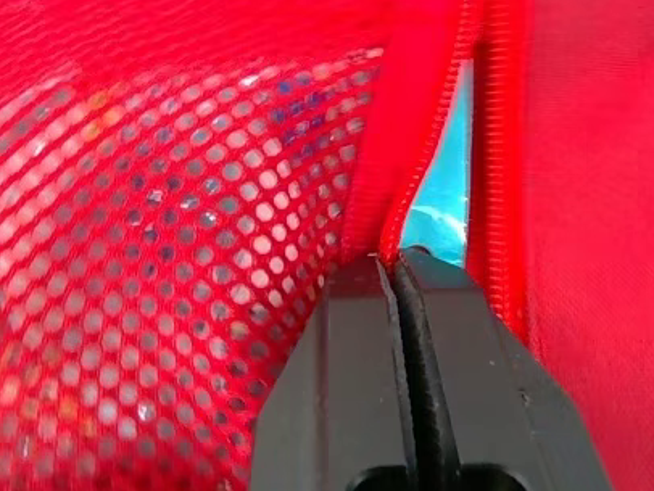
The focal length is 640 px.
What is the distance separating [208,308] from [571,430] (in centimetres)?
5.5

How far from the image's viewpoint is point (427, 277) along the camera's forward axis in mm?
80

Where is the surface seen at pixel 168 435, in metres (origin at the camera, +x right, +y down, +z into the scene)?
(-0.023, 0.027, 0.091)

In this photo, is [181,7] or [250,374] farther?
[181,7]

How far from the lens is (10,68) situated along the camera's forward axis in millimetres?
123

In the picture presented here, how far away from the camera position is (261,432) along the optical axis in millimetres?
63

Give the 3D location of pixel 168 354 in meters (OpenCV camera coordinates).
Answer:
(-0.023, 0.016, 0.095)

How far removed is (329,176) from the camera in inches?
4.04

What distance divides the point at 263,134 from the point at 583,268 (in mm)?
58

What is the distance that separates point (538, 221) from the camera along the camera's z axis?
10.6cm

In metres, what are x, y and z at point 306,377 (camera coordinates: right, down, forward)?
(-0.002, 0.014, 0.068)

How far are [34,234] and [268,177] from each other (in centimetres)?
4.0

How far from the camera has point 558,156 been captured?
0.110 meters

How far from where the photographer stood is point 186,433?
9.1cm

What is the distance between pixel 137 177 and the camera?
0.106m

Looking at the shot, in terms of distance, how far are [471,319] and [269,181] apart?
44 millimetres

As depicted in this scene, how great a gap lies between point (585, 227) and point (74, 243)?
85mm

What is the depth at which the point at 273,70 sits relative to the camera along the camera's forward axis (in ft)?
0.364

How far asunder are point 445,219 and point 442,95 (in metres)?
0.021
